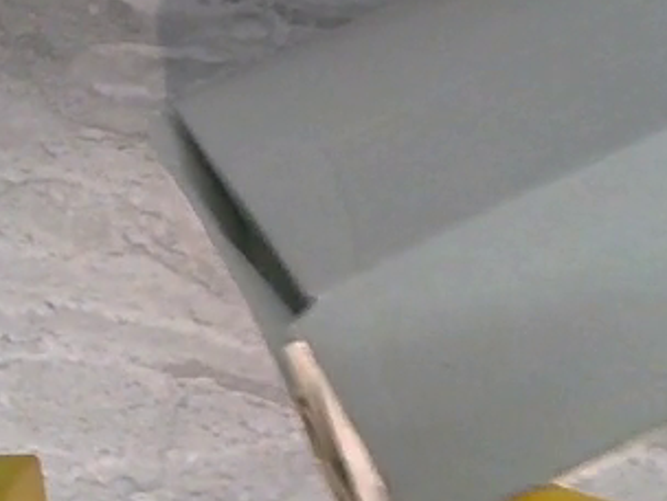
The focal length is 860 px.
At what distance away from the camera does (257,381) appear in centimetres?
22.9

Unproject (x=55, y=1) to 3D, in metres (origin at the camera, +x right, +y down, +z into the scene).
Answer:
(-0.067, -0.060, 0.199)

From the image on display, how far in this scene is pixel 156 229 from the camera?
0.707ft

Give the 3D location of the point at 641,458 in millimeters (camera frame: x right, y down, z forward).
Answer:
(85, 57, 260)

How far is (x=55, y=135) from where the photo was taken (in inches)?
8.07

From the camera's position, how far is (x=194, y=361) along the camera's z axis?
22.4cm

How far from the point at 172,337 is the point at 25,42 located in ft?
0.272

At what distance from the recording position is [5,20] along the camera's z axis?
197 mm

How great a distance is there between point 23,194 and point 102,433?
2.58 inches

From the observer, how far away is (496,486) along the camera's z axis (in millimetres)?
84

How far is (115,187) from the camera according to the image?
211mm

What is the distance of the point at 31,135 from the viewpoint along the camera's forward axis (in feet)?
0.668

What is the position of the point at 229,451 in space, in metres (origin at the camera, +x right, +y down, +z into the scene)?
(-0.028, 0.053, 0.231)

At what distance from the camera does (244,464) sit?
0.233 meters

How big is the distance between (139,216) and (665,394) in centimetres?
15.0
